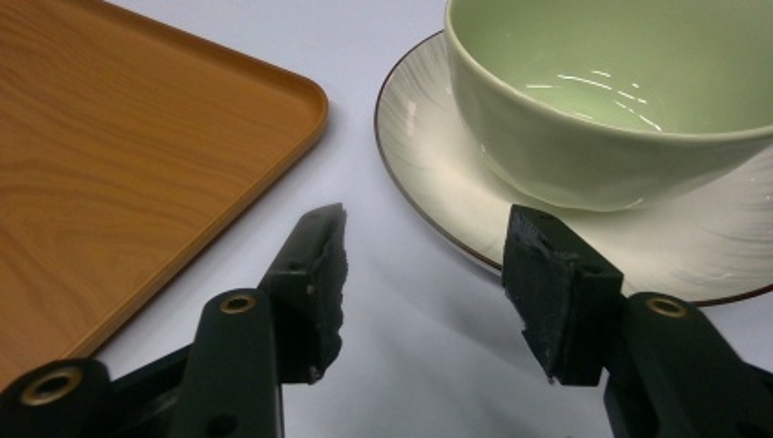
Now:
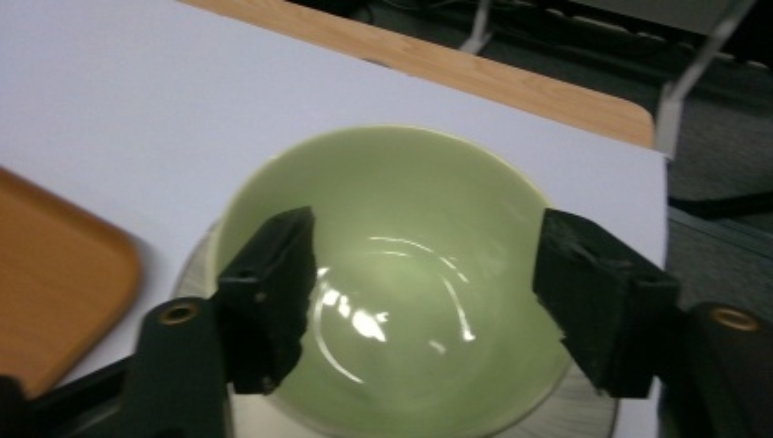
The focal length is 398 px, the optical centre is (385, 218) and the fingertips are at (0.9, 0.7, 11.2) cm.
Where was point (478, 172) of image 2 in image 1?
out of view
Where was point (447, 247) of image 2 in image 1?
[625, 79]
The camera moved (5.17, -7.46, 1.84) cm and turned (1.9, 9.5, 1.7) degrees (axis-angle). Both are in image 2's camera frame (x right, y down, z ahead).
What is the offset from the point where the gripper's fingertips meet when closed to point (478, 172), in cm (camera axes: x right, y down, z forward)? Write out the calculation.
Same point in image 1: out of view, so can't triangulate
Depth ≈ 16.8 cm
Right of the camera = (x - centre x) * depth / focal length = (478 - 385) * 16.8 / 398 = 3.9 cm
Down from the camera = (y - centre y) * depth / focal length = (172 - 218) * 16.8 / 398 = -1.9 cm
Offset = (right, down, depth) - fingertips = (3.9, -1.9, 16.8) - (0.9, 0.7, 11.2) = (3.0, -2.6, 5.6) cm
If I closed now, would that point be between the fingertips? no
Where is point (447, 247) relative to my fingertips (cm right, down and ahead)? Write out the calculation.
Same point in image 1: (625, 79)
Lens distortion: small
Without the rotation = (625, 79) rotated by (-1.9, -9.5, -1.7) degrees = (537, 98)
Shift in y = 98 - 247 = -149 px
Pixels from centre = 98 - 218 = -120 px
Depth = (focal length * move down - pixels from centre * move ahead) / shift = (398 * (-7.46) - (-120) * 1.84) / (-149) = (-2969.08 - (-220.8)) / (-149) = -2748.28 / (-149) = 18.4 cm
Right of the camera = (x - centre x) * depth / focal length = (447 - 385) * 18.4 / 398 = 2.9 cm
Down from the camera = (y - centre y) * depth / focal length = (247 - 218) * 18.4 / 398 = 1.3 cm
Offset = (right, down, depth) - fingertips = (2.9, 1.3, 18.4) - (0.9, 0.7, 11.2) = (2.0, 0.6, 7.2) cm
If I closed now, would that point be between the fingertips? no
